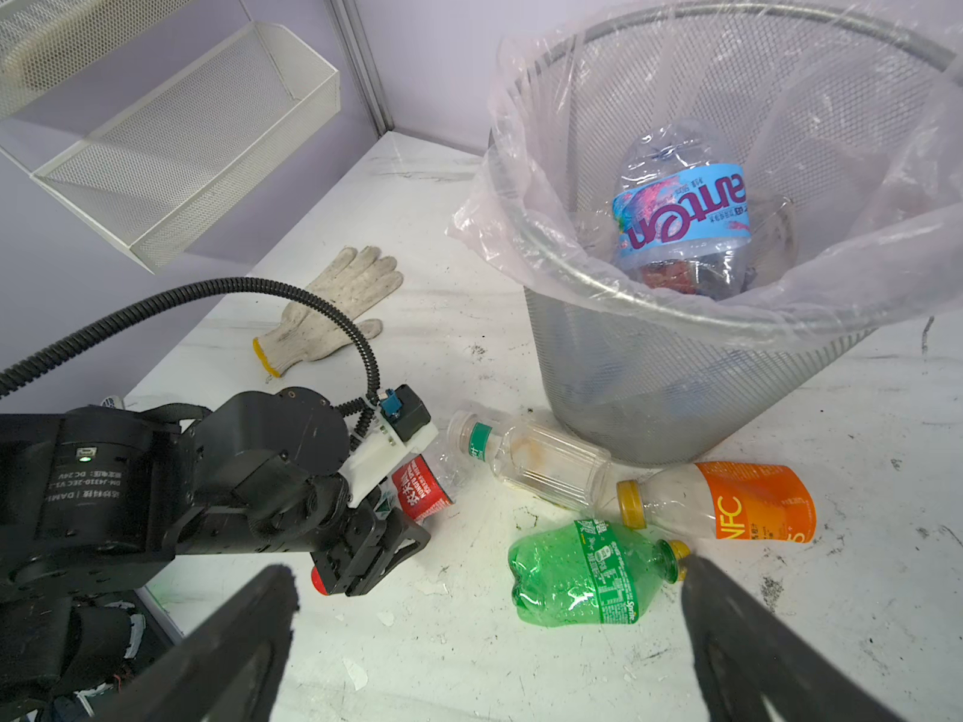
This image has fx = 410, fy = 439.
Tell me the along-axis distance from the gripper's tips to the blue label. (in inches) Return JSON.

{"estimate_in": 8.8}

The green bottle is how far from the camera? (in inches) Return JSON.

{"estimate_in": 13.0}

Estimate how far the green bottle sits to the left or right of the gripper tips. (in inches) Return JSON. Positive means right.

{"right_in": 3.6}

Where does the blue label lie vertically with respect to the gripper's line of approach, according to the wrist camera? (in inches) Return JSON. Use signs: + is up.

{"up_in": 1.8}

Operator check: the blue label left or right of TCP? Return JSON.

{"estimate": "right"}

